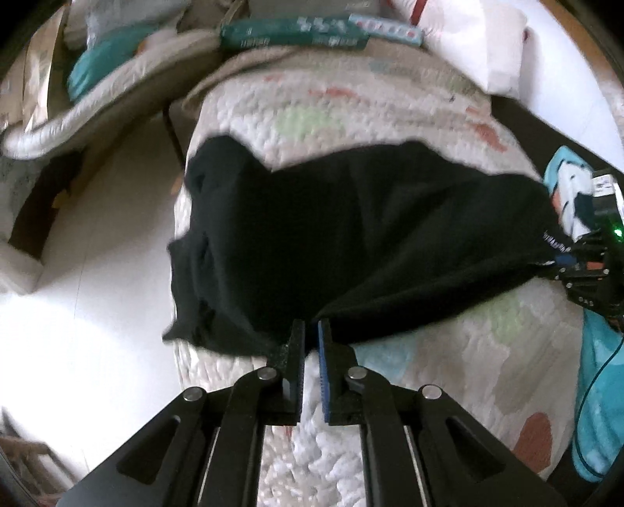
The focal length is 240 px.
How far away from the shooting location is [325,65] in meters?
0.406

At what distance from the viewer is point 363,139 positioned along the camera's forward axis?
267 mm

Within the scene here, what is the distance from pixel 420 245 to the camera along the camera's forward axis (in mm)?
178

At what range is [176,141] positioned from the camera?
0.522 meters

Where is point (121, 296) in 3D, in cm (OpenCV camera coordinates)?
(-49.6, 8.8, 47.8)

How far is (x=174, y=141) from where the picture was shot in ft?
1.698

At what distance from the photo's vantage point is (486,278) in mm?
164

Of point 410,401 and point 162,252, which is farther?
point 162,252

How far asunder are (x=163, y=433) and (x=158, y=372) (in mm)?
508

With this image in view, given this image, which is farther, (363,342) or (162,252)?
(162,252)

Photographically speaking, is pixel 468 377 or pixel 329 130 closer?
pixel 468 377

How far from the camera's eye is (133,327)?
1.473 ft

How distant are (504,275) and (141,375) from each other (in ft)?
2.158

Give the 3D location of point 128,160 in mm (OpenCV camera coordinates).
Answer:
(-769, -432, 724)

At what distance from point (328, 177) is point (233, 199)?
9.3cm

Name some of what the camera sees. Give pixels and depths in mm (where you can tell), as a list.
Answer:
- bright floor [78, 273]
- padded seat [97, 97]
- quilted bedspread [448, 370]: 148 mm

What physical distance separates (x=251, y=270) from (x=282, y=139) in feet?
0.594

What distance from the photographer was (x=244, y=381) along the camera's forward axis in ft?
0.233
